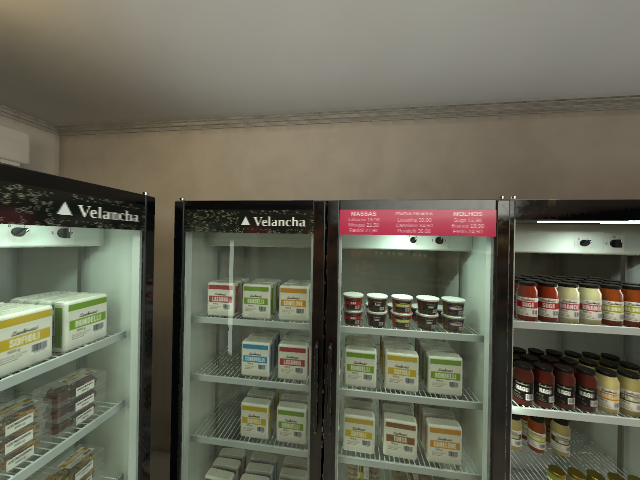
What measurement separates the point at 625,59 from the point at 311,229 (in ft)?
5.993

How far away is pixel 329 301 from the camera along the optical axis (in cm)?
103.2

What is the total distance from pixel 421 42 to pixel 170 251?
2.198m

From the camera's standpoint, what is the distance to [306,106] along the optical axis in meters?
1.715

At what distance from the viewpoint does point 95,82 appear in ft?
4.888

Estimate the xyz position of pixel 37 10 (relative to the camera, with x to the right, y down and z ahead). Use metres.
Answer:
(-1.194, -0.970, 1.019)

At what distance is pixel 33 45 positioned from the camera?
1207 millimetres

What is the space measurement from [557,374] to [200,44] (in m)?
2.227

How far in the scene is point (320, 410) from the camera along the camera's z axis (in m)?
1.036

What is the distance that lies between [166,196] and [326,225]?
1.640 meters

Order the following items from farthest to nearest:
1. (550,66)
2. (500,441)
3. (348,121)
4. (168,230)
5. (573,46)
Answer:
(168,230) > (348,121) > (550,66) > (573,46) > (500,441)

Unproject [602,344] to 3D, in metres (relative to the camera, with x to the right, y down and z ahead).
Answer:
(1.469, 0.543, 1.253)

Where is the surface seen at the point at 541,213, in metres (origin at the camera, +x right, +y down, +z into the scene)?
(0.894, -0.107, 0.972)

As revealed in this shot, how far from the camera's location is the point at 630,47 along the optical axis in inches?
45.39

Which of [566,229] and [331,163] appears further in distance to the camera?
[331,163]

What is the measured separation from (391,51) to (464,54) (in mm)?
371

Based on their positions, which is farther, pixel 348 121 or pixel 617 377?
pixel 348 121

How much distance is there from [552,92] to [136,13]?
2284 millimetres

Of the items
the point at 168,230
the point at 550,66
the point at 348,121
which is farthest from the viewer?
the point at 168,230

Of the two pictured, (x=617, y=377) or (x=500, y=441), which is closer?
(x=500, y=441)

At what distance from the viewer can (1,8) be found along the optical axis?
101.2 cm

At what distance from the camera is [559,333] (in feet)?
4.922

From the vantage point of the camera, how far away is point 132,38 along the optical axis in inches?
45.42
